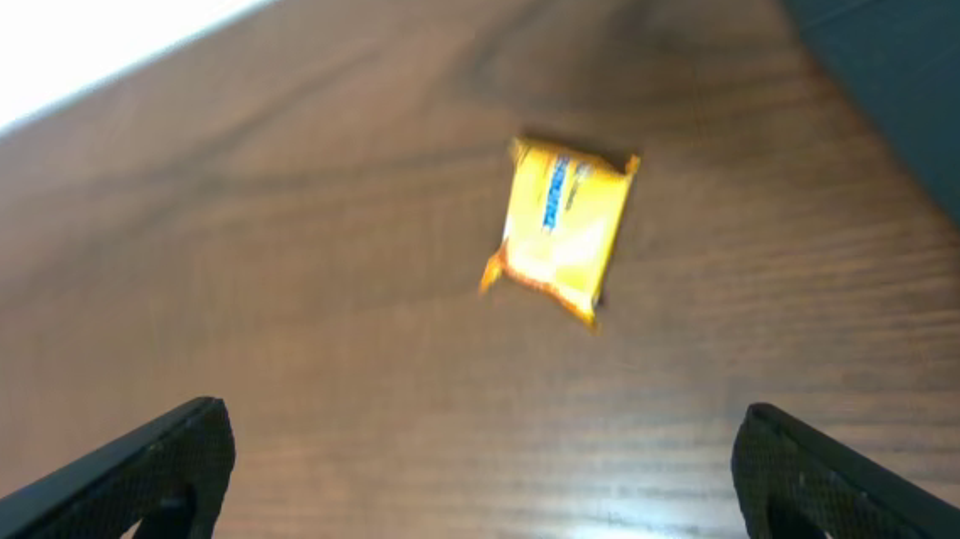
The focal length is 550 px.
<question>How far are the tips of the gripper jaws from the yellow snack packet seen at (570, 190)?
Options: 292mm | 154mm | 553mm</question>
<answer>154mm</answer>
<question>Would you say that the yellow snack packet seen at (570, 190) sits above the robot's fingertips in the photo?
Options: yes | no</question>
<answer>yes</answer>
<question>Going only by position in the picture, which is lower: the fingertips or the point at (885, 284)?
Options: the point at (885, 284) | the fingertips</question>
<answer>the fingertips</answer>
